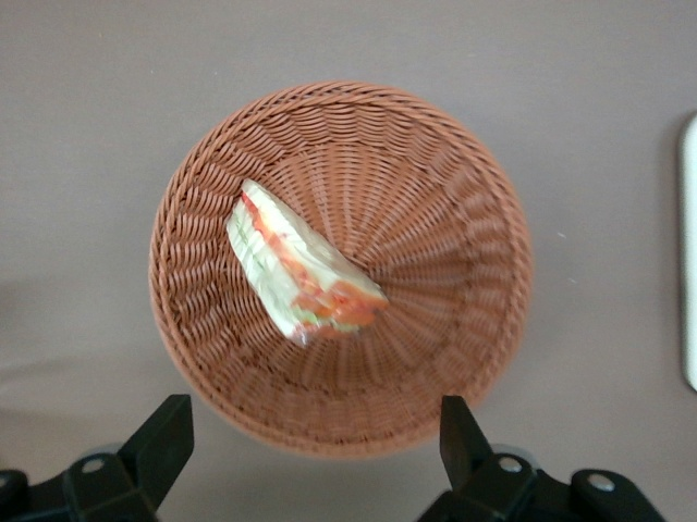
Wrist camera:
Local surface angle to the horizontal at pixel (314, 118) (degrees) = 61 degrees
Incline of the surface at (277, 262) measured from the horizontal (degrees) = 52 degrees
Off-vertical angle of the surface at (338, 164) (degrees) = 89 degrees
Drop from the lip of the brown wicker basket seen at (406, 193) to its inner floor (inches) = 1.8 inches
